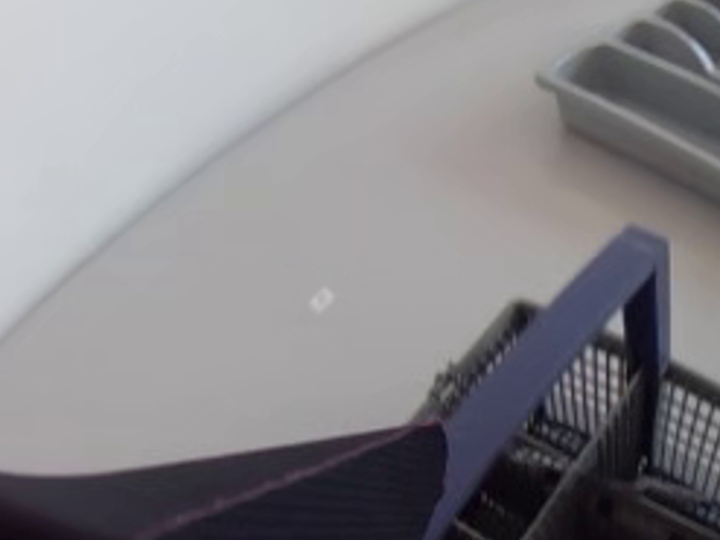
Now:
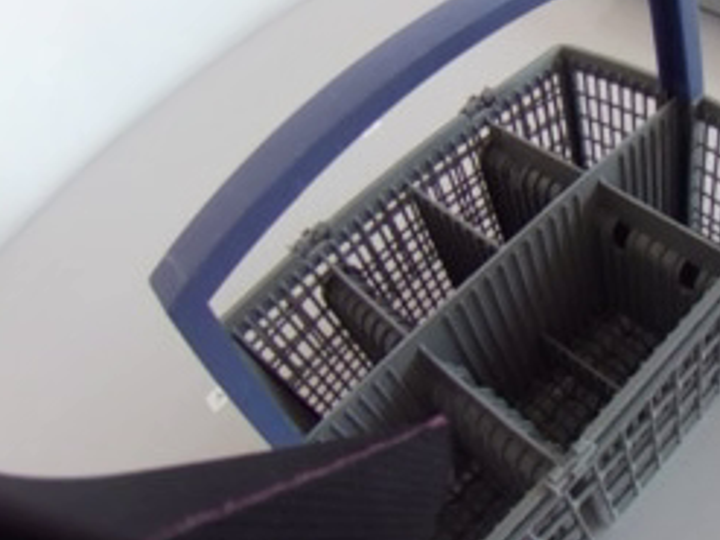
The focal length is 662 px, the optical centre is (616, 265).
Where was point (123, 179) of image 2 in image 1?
[79, 327]
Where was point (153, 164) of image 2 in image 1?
[107, 314]
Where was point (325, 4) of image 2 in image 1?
[272, 141]
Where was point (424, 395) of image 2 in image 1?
out of view
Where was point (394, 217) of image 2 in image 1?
hidden
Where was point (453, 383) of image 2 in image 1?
out of view
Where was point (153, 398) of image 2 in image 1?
out of view
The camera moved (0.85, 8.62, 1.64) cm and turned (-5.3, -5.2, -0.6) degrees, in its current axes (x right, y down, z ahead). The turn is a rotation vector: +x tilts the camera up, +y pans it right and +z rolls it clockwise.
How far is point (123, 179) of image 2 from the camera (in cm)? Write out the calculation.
Match in image 1: (79, 327)
Lens distortion: too large to triangulate
Depth ≈ 48.2 cm
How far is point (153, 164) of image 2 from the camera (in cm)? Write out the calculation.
Match in image 1: (107, 314)
Lens distortion: too large to triangulate
Depth ≈ 49.0 cm
